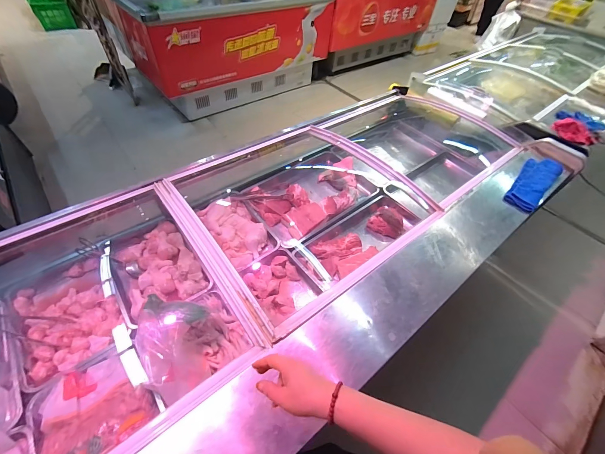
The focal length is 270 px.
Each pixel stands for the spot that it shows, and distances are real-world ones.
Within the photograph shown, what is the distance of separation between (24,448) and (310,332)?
0.765m

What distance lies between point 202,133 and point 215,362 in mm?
2160

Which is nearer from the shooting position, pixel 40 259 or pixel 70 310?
pixel 70 310

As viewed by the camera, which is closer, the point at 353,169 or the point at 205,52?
the point at 353,169

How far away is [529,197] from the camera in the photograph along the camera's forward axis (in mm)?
991

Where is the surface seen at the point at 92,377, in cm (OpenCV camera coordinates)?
(-59.6, 42.7, 77.0)

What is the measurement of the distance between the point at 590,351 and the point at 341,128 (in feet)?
5.956

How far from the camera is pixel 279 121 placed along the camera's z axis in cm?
263.2

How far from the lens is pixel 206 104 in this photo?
242.4 cm

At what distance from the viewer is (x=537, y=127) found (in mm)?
1239

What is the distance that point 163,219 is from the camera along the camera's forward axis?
43.70 inches

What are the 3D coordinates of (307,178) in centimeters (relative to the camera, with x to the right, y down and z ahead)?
(2.7, -24.7, 137.9)

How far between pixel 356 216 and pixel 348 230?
0.301 ft

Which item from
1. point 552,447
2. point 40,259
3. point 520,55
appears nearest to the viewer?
point 40,259

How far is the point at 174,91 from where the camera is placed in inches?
84.85

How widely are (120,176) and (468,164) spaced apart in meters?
2.375

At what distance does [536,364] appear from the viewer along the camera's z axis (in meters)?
1.344

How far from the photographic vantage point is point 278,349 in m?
0.634

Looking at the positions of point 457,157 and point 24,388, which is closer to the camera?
point 24,388

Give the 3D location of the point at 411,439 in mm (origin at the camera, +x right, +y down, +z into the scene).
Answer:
(138, 269, 343)

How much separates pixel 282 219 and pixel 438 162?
930 millimetres

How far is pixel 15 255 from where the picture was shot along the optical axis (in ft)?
3.267

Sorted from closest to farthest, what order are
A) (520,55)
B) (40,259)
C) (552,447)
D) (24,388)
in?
(24,388) → (40,259) → (552,447) → (520,55)
